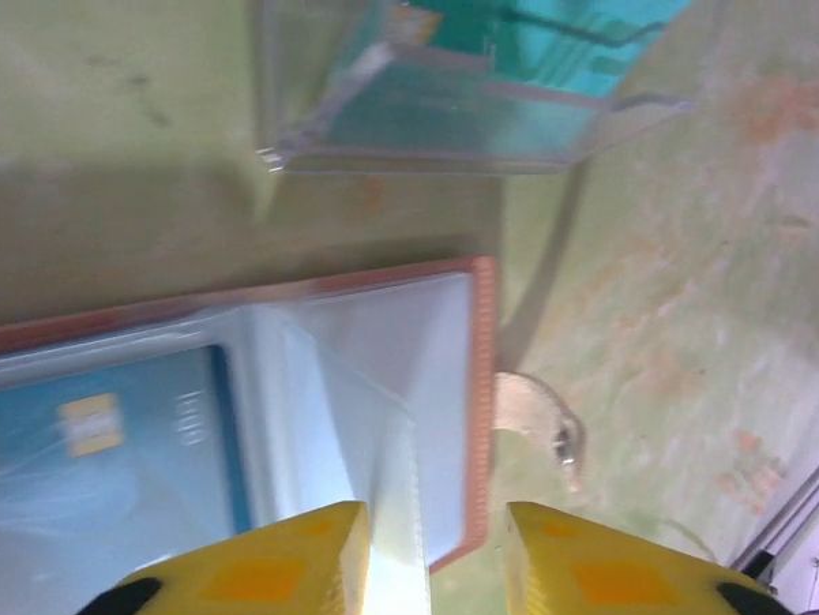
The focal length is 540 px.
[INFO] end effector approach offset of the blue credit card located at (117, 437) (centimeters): 0.8
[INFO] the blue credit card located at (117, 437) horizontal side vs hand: left
